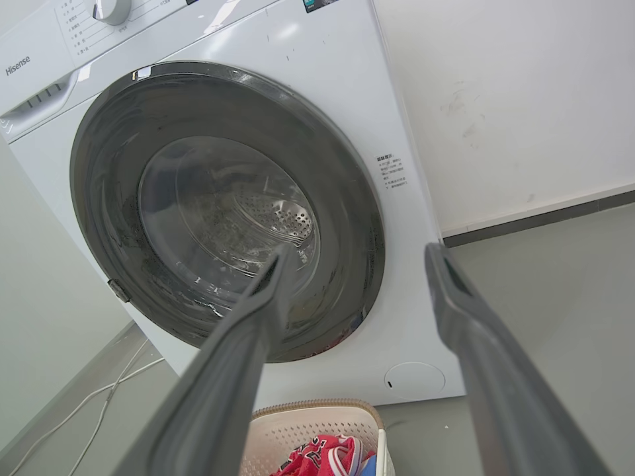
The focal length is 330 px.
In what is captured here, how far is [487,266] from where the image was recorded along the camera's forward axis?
0.94 m

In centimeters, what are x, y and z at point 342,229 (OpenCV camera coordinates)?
(3.4, -1.2, 44.2)

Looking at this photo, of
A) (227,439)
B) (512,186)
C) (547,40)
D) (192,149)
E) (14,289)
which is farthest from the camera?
(14,289)

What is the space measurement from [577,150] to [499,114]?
0.26 metres

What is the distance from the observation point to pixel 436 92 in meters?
0.89

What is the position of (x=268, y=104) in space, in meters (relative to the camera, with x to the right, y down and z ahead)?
(-0.055, -0.152, 0.378)

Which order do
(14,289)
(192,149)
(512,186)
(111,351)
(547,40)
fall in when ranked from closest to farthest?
(192,149)
(547,40)
(512,186)
(14,289)
(111,351)

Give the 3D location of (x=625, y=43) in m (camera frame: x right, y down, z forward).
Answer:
(0.784, -0.500, 0.719)

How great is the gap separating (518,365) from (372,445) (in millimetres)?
558

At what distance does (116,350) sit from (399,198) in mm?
1433

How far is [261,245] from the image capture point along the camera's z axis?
1.906ft

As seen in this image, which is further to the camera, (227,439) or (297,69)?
(297,69)

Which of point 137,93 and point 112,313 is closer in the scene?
point 137,93

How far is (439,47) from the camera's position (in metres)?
0.84

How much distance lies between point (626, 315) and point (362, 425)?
1.973 feet

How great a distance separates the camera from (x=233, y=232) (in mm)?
580

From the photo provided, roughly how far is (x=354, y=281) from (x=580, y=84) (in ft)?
2.85

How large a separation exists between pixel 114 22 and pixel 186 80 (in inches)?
5.21

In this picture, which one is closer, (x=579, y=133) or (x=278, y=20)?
(x=278, y=20)

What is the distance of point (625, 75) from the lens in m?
0.75

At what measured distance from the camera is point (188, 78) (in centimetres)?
38.9

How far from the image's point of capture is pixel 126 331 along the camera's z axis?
57.31 inches

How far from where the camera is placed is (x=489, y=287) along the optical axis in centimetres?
86.2
